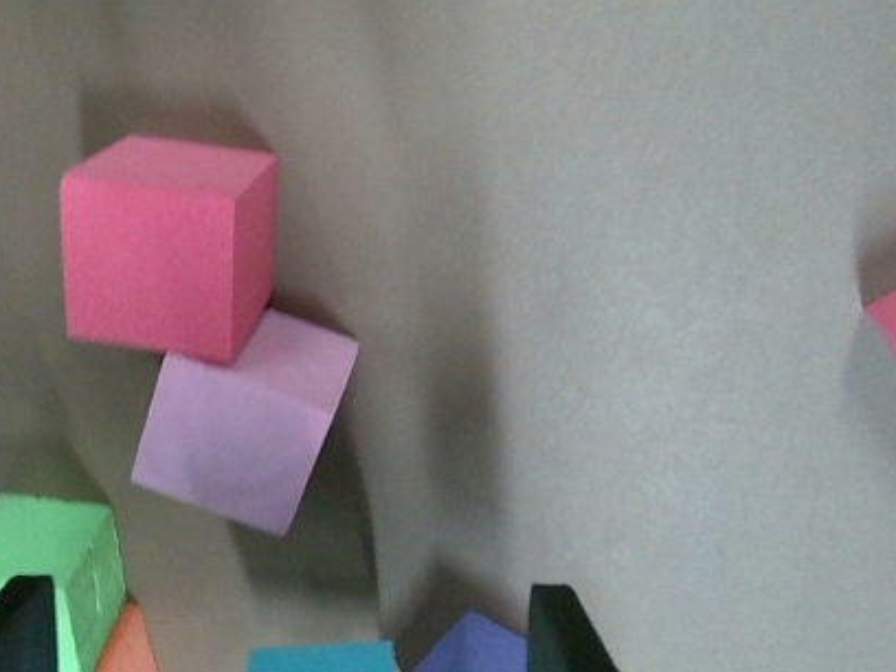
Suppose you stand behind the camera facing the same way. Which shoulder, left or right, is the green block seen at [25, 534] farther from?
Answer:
Right.
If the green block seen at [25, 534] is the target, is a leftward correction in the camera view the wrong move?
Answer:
No.
